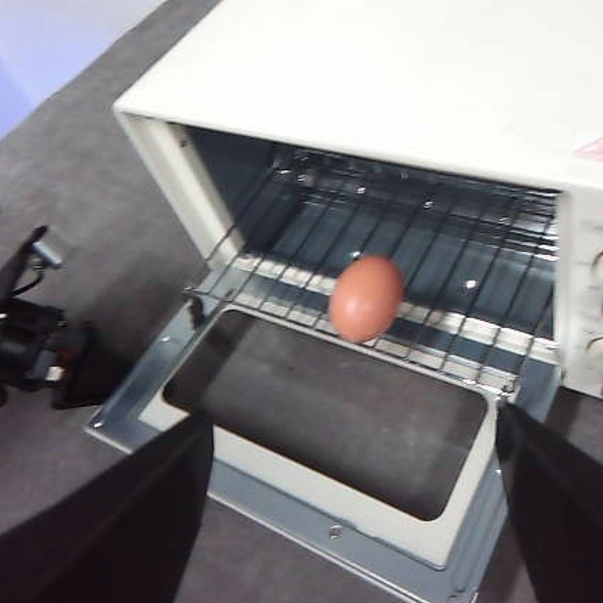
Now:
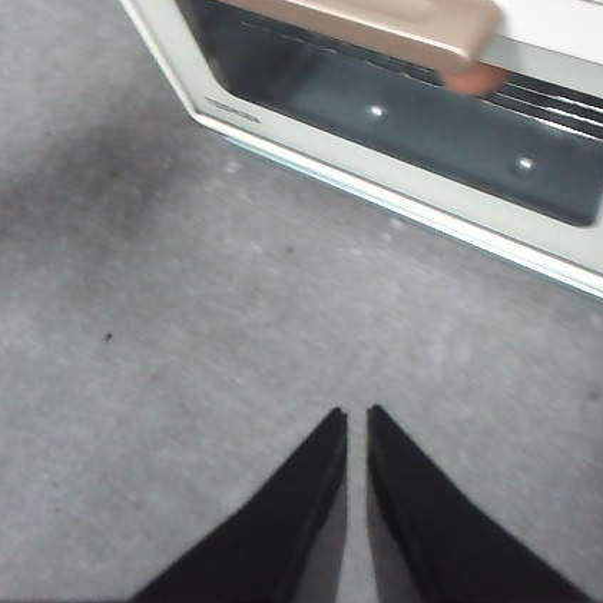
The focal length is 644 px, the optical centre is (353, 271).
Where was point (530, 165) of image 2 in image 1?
[474, 285]
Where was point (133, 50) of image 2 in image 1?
[168, 229]
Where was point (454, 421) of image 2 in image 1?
[426, 492]
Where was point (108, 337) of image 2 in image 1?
hidden
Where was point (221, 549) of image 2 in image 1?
on the gripper
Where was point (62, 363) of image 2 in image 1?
hidden
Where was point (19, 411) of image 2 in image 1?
hidden
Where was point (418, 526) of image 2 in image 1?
on the gripper
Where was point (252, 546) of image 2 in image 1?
on the gripper
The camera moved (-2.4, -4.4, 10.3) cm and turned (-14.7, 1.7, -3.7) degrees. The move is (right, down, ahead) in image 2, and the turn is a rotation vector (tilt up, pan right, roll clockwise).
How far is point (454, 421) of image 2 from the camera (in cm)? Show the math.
Same point in image 1: (426, 492)
Lens distortion: small
With the camera's turn undone = (426, 492) rotated by (14.7, -1.7, 3.7) degrees = (395, 322)
Disparity in y = 322 - 421 = -99 px
Pixels from centre = 322 - 271 = 51 px
Depth = (focal length * move down - pixels from centre * move ahead) / disparity = (644 * (-4.4) - 51 * 10.3) / (-99) = (-2833.6 - 525.3) / (-99) = -3358.9 / (-99) = 33.9 cm
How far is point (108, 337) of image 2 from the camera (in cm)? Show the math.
Same point in image 1: hidden, so can't triangulate
Estimated depth ≈ 39.6 cm
